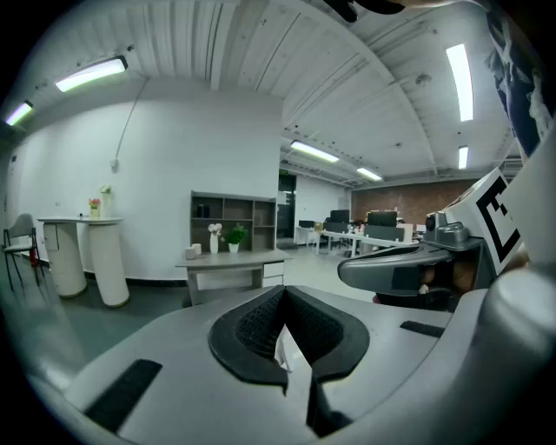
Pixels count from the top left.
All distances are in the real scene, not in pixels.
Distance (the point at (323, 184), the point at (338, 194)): 0.9 metres
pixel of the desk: (230, 259)
